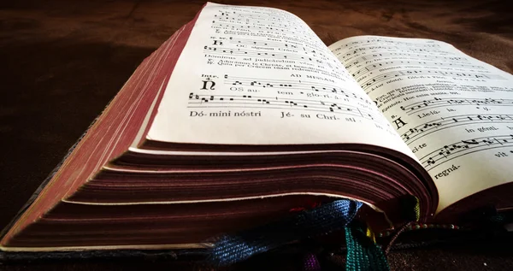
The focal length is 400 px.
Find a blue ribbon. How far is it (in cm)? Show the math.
Location: (283, 232)
Edge pixels: (209, 257), (360, 206)
Size in the image = √((360 − 209)² + (257 − 206)²) = 159 px
Real size ≈ 6.0 cm
Distance from the camera = focal length × real size / size in the image = 400 × 6.0 / 159 = 15.1 cm
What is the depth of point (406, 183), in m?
0.163
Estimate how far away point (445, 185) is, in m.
0.176
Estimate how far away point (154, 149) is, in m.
0.137
